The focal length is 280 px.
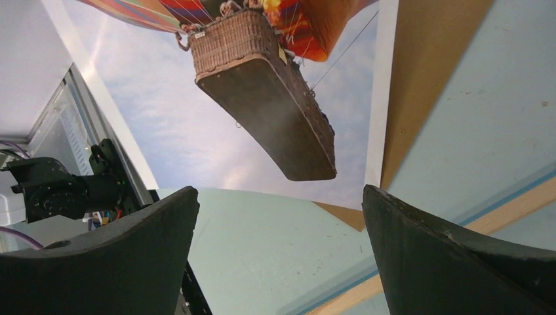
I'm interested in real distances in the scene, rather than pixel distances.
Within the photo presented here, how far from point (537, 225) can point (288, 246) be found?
240 mm

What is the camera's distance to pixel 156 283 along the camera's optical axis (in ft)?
0.33

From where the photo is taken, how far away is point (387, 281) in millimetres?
114

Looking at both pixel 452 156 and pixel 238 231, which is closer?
pixel 452 156

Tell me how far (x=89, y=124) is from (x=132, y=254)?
58.6 centimetres

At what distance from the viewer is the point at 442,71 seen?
0.27 meters

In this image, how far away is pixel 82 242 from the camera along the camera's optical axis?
0.08 m

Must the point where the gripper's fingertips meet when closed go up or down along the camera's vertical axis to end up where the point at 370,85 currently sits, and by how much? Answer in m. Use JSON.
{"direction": "up", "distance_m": 0.096}

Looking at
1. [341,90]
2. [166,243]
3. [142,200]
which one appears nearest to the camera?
[166,243]

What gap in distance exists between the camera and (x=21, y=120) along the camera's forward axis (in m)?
0.64

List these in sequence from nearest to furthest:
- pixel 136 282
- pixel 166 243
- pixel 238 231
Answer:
pixel 136 282 < pixel 166 243 < pixel 238 231

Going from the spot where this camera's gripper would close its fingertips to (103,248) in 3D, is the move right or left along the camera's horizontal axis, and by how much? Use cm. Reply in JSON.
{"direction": "left", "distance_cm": 4.4}

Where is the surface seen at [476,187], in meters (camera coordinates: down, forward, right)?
(0.026, 0.259, 0.182)

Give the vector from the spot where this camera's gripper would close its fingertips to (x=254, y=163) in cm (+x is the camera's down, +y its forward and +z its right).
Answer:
(-1.2, 21.8, -3.3)

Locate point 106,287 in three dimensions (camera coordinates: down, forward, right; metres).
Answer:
(0.033, 0.071, -0.044)

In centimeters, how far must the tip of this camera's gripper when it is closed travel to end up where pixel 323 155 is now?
18.6

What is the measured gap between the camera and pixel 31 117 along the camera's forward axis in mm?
649

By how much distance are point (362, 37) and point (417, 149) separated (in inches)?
5.36

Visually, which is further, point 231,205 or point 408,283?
point 231,205

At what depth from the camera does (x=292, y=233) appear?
34.5 centimetres

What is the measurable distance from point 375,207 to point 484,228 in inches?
7.14

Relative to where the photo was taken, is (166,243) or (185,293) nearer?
(166,243)

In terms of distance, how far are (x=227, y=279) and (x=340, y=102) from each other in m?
0.28

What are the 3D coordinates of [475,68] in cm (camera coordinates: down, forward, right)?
(-8.5, 26.2, 18.3)

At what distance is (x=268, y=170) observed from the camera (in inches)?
14.20

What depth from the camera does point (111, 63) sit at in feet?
0.90

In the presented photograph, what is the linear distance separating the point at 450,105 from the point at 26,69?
736mm
